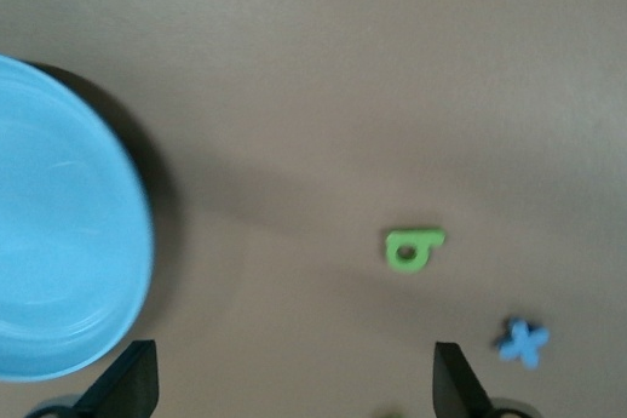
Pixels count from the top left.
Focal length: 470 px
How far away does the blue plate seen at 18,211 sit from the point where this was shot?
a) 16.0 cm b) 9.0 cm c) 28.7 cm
c)
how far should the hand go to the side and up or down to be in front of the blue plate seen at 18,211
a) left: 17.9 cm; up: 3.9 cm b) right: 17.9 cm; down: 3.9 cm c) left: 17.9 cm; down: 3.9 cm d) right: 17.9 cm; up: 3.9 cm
a)
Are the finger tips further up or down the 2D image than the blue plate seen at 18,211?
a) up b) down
b)
